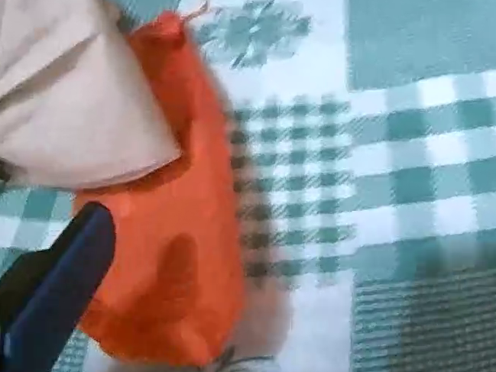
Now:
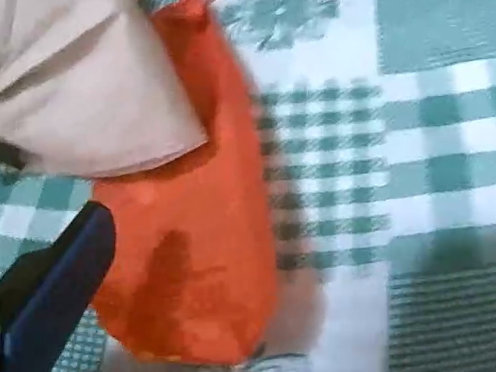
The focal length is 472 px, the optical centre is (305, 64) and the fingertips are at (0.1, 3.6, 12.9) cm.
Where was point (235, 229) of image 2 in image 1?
[207, 238]
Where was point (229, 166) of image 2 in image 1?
[202, 179]
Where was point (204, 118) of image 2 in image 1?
[179, 135]
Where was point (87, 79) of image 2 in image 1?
[69, 96]
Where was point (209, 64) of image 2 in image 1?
[185, 82]
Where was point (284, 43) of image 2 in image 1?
[257, 60]
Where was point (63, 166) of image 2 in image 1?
[46, 178]
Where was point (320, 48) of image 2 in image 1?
[292, 65]
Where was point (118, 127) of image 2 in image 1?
[97, 143]
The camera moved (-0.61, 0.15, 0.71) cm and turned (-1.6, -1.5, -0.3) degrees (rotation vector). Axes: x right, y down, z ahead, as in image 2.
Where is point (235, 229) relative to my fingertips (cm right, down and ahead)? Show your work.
Same point in image 1: (207, 238)
Lens distortion: too large to triangulate
Depth ≈ 12.5 cm
Right of the camera ≈ -2.0 cm
Down from the camera ≈ 4.6 cm
Offset = (right, down, depth) - fingertips = (-2.0, 4.6, 12.5) - (0.1, 3.6, 12.9) = (-2.1, 1.0, -0.4) cm
Between the fingers? maybe
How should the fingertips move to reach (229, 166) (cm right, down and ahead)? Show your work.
Same point in image 1: (202, 179)
Lens distortion: too large to triangulate
Depth ≈ 13.9 cm
Right of the camera = (x - centre x) · depth / focal length = (229 - 305) · 13.9 / 472 = -2.2 cm
Down from the camera = (y - centre y) · depth / focal length = (166 - 64) · 13.9 / 472 = 3.0 cm
Offset = (right, down, depth) - fingertips = (-2.2, 3.0, 13.9) - (0.1, 3.6, 12.9) = (-2.3, -0.6, 1.0) cm
Between the fingers? maybe
